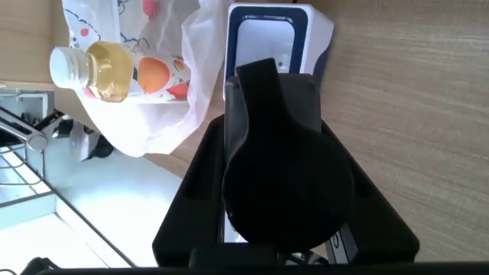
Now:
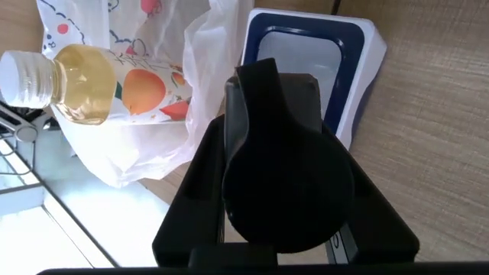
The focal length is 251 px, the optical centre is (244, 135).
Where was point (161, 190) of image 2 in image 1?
[170, 165]
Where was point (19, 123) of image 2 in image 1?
[30, 132]
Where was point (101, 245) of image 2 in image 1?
[114, 245]
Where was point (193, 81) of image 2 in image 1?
[191, 63]
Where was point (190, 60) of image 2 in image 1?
[187, 48]
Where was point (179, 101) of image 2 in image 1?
[181, 83]
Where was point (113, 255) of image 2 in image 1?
[127, 254]
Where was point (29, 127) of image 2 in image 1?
[39, 136]
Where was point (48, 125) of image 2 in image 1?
[57, 133]
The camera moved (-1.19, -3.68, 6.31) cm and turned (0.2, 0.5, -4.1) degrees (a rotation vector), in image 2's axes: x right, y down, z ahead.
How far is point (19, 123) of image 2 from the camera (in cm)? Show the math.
Match in image 1: (30, 132)
Lens distortion: small
With the camera's turn undone = (30, 132) rotated by (-0.2, -0.5, 4.1) degrees = (27, 117)
Parallax in x = 27 − 19 = 8 px, too small to triangulate
Estimated depth ≈ 146.5 cm
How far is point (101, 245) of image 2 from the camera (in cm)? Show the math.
Match in image 1: (114, 245)
Lens distortion: small
With the camera's turn undone = (114, 245) rotated by (-0.2, -0.5, 4.1) degrees = (103, 237)
Parallax in y = 237 − 245 = -8 px, too small to triangulate
Estimated depth ≈ 193.6 cm
